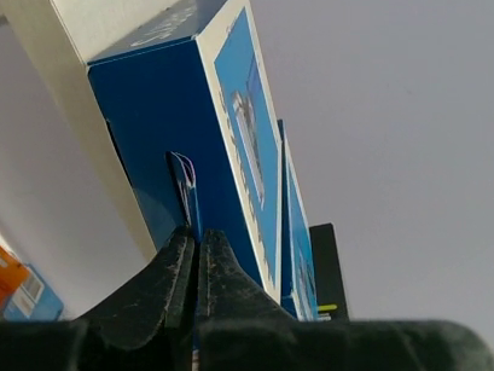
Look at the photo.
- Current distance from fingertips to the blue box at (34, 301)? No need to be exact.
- 40 cm
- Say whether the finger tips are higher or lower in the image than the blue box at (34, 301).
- higher
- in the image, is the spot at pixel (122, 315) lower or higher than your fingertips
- lower
